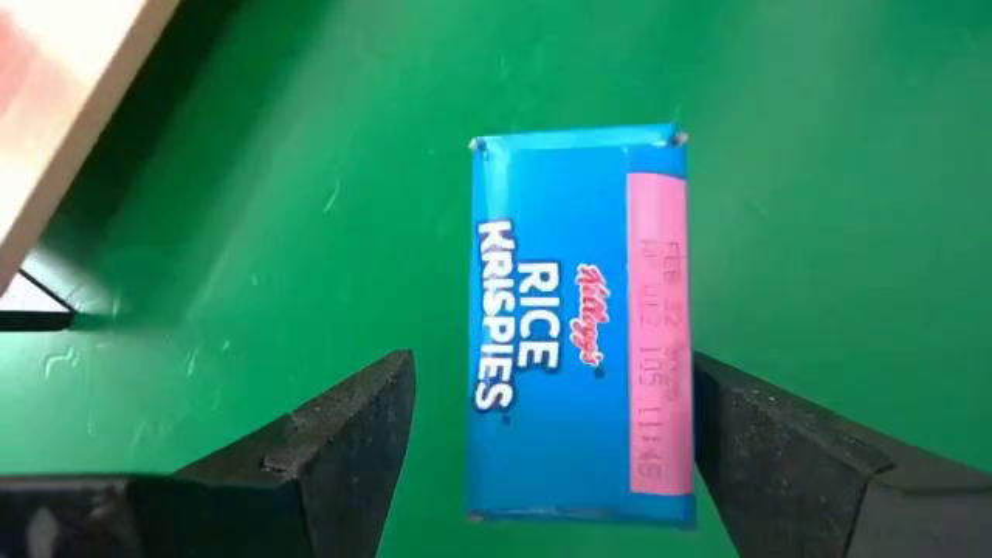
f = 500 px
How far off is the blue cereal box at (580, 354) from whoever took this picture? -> 86 mm, roughly.
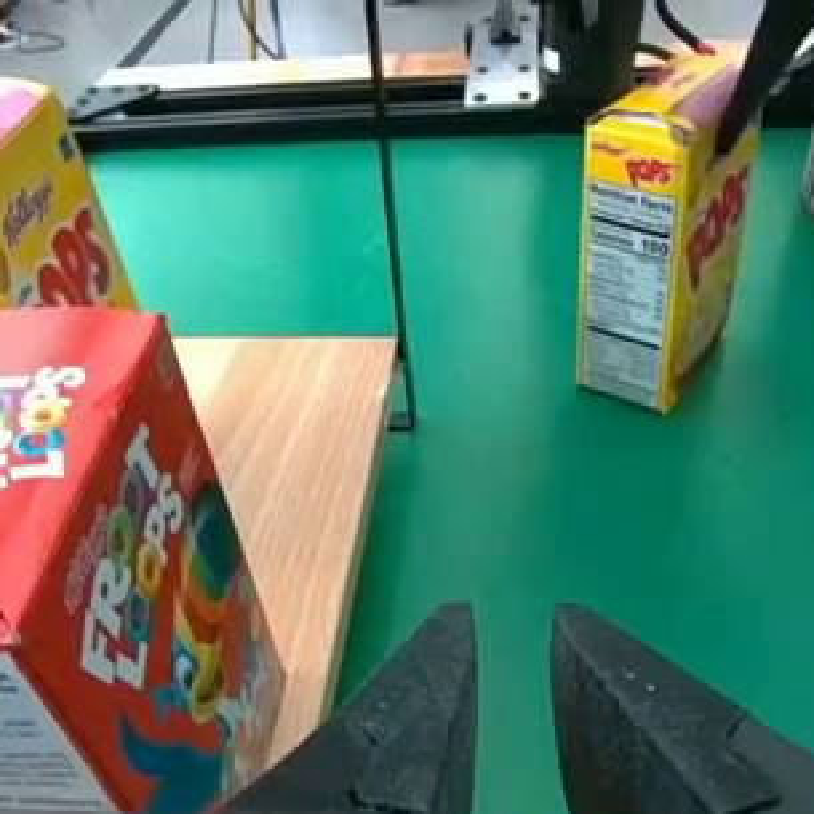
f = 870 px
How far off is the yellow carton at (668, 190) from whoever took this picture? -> 307 mm, roughly.
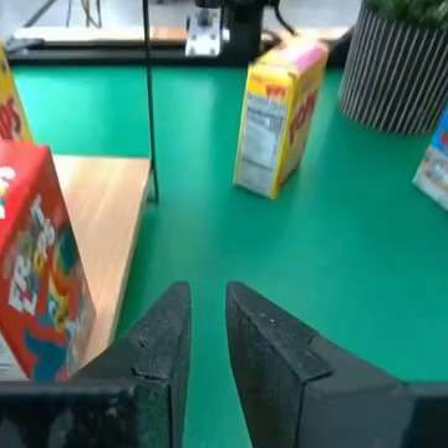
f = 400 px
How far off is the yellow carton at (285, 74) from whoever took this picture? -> 304 mm, roughly.
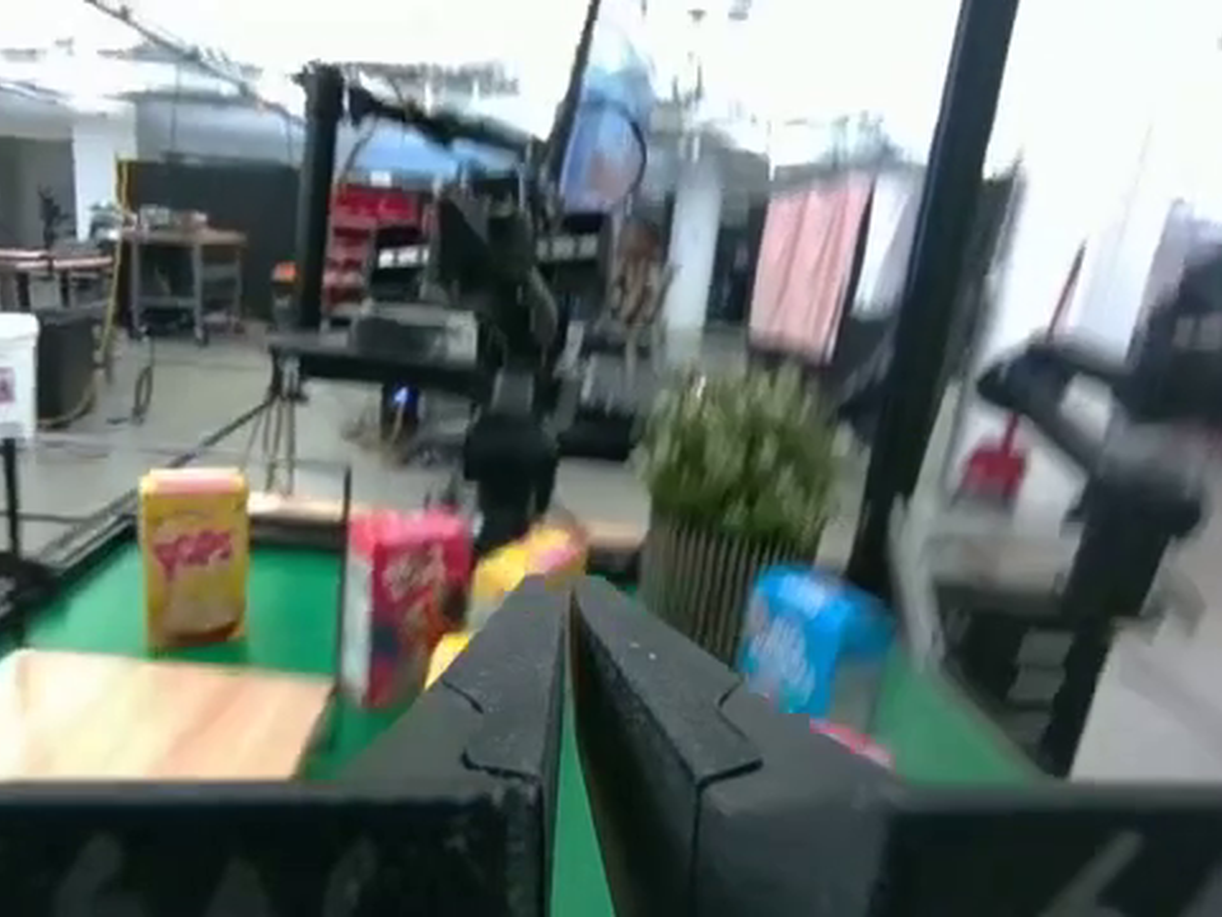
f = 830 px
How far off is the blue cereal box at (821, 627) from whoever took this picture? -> 460 mm, roughly.
